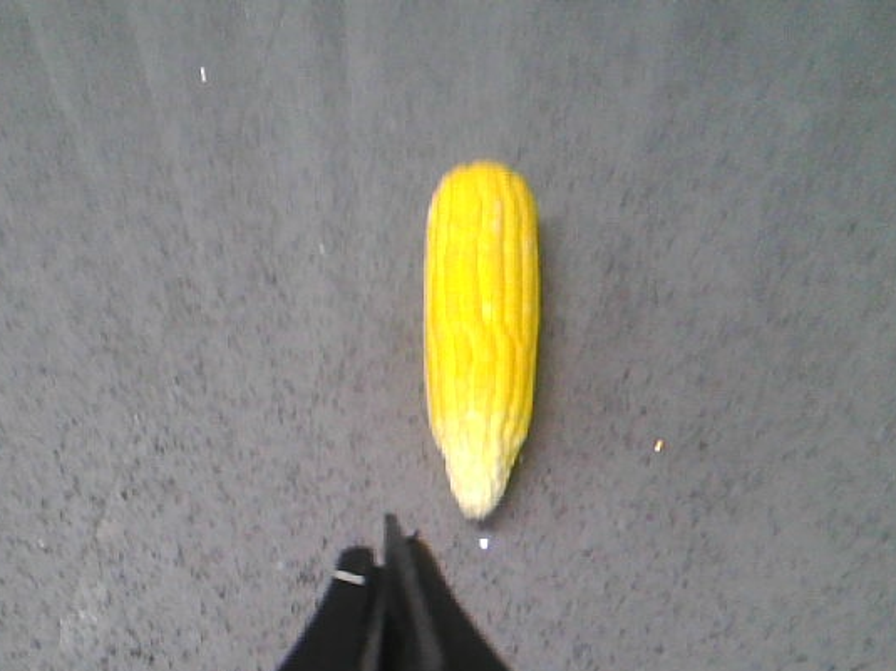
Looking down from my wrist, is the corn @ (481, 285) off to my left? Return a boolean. false
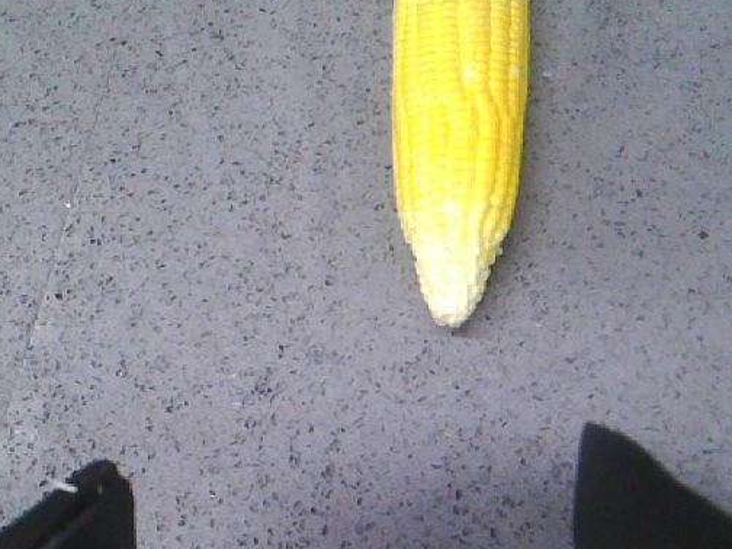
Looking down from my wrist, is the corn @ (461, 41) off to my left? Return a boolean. false
